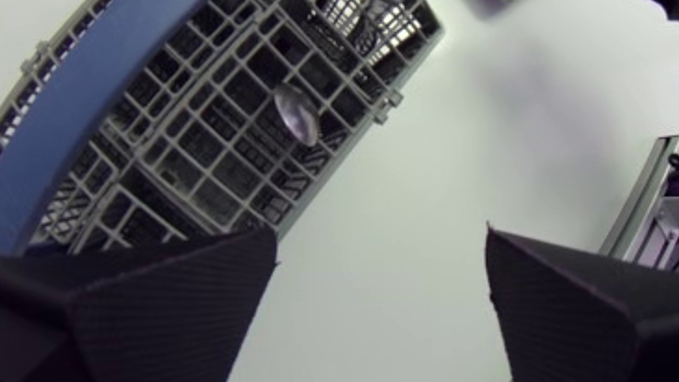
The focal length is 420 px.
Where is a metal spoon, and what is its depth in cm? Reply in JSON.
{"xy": [294, 110], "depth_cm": 16.7}
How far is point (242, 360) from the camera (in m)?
0.266
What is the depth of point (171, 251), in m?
0.065
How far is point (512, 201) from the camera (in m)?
0.372
